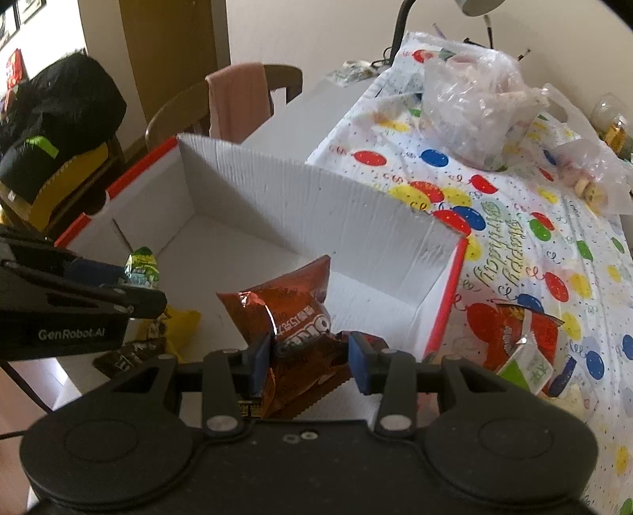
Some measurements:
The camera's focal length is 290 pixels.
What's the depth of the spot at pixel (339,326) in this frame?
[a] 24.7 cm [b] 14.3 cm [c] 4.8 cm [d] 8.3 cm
a

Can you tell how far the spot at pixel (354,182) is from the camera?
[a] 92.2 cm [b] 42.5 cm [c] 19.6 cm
c

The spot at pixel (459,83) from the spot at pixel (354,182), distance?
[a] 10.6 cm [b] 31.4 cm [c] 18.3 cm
b

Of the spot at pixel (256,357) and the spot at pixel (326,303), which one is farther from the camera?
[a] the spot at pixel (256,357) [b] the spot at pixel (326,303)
b

